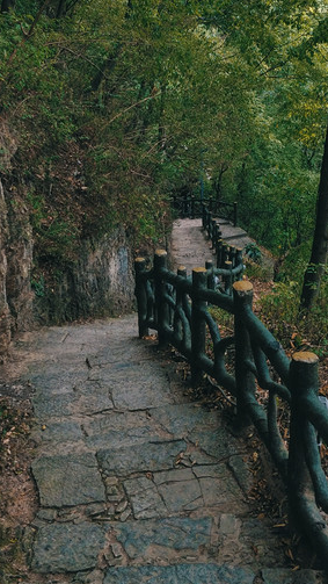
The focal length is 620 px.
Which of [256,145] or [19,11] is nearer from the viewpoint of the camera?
[19,11]

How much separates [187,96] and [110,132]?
348cm

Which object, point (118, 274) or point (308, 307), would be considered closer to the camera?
point (308, 307)

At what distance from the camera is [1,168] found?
8347 mm

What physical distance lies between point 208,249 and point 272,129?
5024 millimetres

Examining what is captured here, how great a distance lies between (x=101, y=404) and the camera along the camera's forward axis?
612cm

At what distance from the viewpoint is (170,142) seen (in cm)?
1443

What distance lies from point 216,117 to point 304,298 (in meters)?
8.84

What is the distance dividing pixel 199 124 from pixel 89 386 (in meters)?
10.1

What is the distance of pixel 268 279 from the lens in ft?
66.5

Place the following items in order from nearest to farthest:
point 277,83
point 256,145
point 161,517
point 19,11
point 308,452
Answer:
point 308,452 < point 161,517 < point 19,11 < point 277,83 < point 256,145

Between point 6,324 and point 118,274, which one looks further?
point 118,274

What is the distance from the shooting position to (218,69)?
1562 cm

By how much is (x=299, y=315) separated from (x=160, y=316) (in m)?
1.64

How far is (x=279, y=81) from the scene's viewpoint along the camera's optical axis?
1903 cm

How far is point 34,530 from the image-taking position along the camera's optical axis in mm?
4268

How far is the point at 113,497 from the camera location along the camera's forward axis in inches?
179

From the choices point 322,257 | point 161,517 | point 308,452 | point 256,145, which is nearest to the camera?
point 308,452

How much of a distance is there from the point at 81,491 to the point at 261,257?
19.8 m

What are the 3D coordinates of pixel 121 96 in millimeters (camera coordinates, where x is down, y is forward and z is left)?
(-4198, 12905, 919)

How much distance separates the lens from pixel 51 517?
4.41 metres

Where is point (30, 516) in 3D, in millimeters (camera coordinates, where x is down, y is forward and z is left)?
(1522, 4427, 922)

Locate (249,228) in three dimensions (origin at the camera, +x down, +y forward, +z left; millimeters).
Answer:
(-3294, 31520, -4359)
